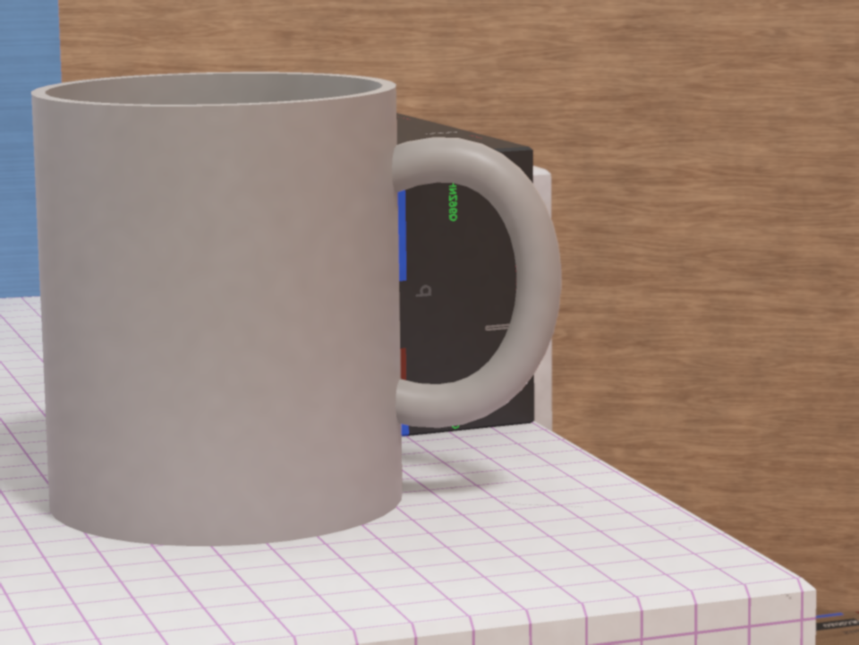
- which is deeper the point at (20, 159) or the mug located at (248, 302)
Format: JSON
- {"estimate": "point at (20, 159)"}
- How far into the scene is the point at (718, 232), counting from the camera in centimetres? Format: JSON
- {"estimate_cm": 337.7}
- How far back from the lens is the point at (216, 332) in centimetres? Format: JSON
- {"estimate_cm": 51.5}
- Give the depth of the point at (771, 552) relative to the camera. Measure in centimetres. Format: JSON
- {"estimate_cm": 344.5}
